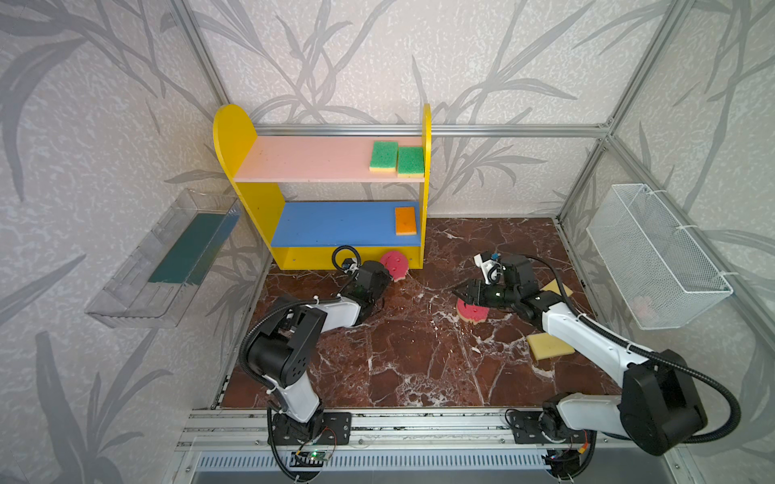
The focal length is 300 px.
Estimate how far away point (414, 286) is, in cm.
103.0
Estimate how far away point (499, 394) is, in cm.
80.9
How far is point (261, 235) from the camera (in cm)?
92.8
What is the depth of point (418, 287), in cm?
102.9
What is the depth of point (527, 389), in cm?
81.9
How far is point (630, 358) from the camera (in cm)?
45.4
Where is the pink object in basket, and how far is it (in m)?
(644, 309), 0.742 m
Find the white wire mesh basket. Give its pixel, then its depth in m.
(671, 284), 0.624 m
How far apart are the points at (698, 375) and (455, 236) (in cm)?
82.5
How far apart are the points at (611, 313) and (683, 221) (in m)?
0.401
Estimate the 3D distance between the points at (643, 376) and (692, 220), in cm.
52.1
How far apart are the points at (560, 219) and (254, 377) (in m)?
1.230
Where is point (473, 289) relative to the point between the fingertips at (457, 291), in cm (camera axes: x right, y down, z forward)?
2.6, -1.8, -8.5
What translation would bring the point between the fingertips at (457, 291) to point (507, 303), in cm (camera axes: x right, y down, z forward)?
9.7, 0.8, -12.9
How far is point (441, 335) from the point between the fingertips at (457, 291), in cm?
16.8
